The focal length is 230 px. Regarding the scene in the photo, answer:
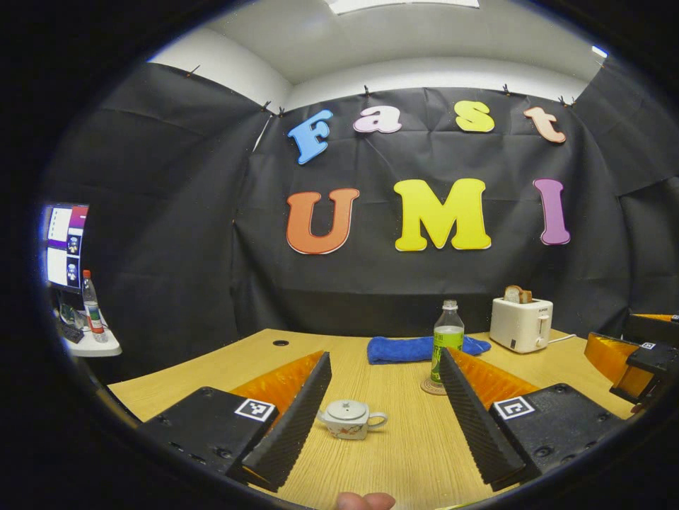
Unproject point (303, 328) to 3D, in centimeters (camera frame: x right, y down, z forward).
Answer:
(-15.1, 31.8, 82.3)

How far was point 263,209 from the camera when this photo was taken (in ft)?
3.150

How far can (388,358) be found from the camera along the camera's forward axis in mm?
493

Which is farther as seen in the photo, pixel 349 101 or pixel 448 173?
pixel 349 101

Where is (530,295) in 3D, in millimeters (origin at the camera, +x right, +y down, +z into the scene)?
(508, 129, 435)

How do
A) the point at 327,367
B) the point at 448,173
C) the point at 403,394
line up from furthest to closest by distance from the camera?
the point at 448,173 → the point at 403,394 → the point at 327,367

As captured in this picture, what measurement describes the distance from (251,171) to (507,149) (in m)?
1.191

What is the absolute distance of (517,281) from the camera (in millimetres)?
570

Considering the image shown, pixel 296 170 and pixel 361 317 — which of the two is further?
pixel 296 170

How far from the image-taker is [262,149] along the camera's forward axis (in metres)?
1.064

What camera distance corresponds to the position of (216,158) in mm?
861

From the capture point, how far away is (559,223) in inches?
19.58

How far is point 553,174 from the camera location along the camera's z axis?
0.507m

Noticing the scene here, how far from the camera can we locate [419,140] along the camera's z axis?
2.528ft

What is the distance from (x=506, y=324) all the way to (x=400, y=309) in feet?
1.137

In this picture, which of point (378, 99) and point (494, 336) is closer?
point (494, 336)

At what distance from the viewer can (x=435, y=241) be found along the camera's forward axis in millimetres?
695

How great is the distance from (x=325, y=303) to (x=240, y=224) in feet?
1.882

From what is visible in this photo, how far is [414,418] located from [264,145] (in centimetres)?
138.6

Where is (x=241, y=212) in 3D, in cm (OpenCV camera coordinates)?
(-47.1, -22.4, 97.5)

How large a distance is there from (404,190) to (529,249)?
51.7 cm

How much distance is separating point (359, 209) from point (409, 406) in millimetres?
725

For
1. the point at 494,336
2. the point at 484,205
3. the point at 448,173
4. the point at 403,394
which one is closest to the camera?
the point at 403,394
